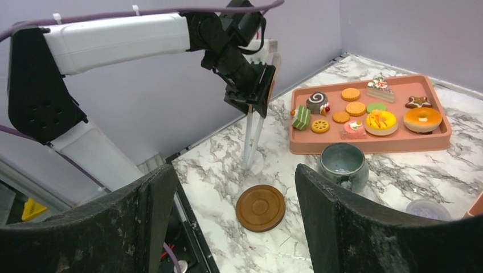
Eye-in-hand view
**If I widen the canvas only on the side opposite where the grey-blue mug lies relative to the gripper, do I extend the right or left edge?**
Left.

**Would the grey-blue mug be left of centre in a horizontally flipped copy of this image?**
Yes.

